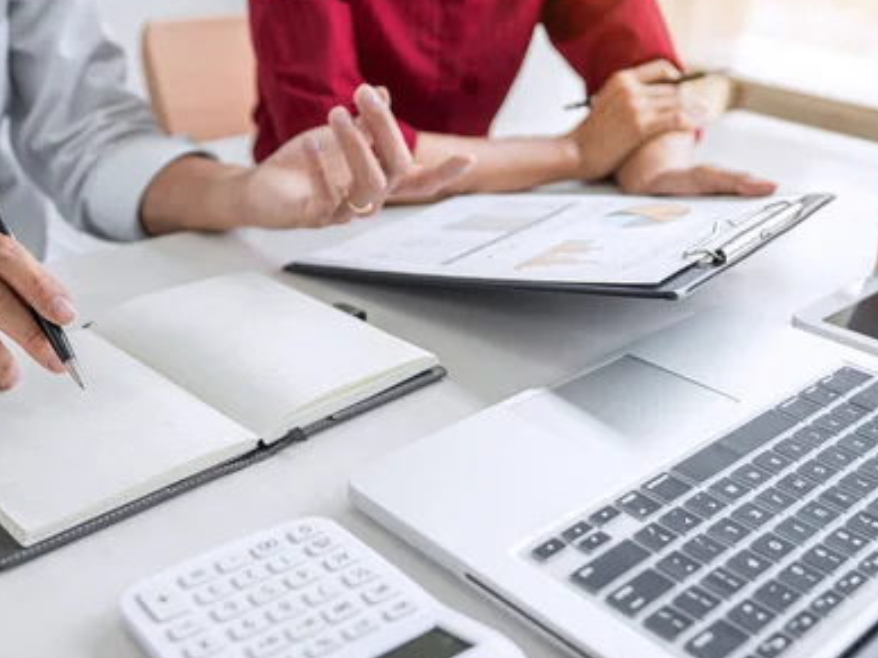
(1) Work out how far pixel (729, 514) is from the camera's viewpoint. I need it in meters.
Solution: 0.60 meters
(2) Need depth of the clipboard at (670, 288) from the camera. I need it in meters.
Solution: 0.70 meters
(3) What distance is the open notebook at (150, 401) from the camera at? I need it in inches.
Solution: 27 inches
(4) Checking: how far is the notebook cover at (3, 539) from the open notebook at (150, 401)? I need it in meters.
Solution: 0.12 meters
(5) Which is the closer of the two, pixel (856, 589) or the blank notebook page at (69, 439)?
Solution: pixel (856, 589)
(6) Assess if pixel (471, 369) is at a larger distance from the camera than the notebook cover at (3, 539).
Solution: yes
